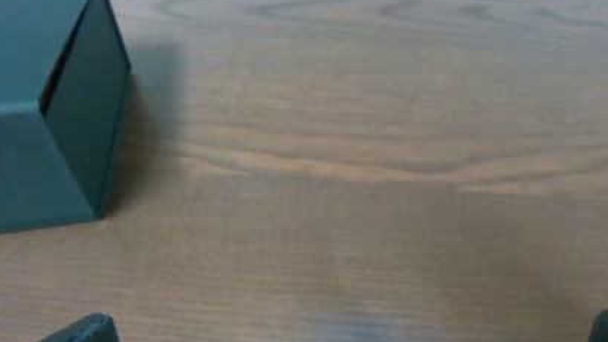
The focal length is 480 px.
Depth to the spot at (61, 3), please. 33.1 cm.
Where along the depth axis is the spot at (272, 185), counting from the camera? 32.5 cm.
Distance of the spot at (599, 185) from the lens? 30.9 cm.
Can you measure the spot at (599, 185) to the spot at (283, 323)? 22.9 cm.
which one is more distant the spot at (211, 72) or the spot at (553, 180) The spot at (211, 72).
Please determine how far apart the spot at (553, 180) and the spot at (272, 185) are. 19.0 cm.
Distance of the spot at (61, 3) relative to the spot at (211, 72)? 12.8 cm.
